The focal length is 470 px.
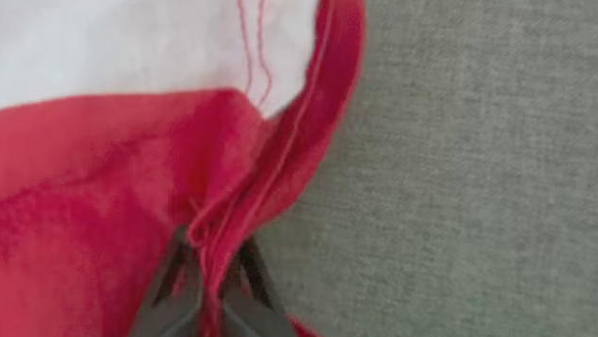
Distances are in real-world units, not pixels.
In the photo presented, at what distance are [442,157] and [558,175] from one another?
0.022m

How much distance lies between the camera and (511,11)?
0.369 ft

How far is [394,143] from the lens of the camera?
10.6cm

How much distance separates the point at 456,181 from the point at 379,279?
2.6cm

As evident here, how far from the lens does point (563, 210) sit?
0.101 meters

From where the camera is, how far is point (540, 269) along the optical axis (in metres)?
0.098

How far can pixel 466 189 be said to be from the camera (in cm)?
10.3

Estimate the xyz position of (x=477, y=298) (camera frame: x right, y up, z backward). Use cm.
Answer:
(3.5, -2.6, -9.7)

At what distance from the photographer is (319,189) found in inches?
4.09

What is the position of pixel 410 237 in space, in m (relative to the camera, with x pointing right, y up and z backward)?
(0.022, -0.014, -0.101)

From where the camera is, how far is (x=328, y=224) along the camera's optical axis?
4.02 inches

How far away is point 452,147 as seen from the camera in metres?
0.105

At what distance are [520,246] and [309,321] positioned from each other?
0.044 m

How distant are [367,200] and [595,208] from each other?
0.143ft

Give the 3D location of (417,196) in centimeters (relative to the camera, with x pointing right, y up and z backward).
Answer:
(2.4, -0.6, -10.3)

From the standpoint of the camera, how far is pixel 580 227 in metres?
0.100
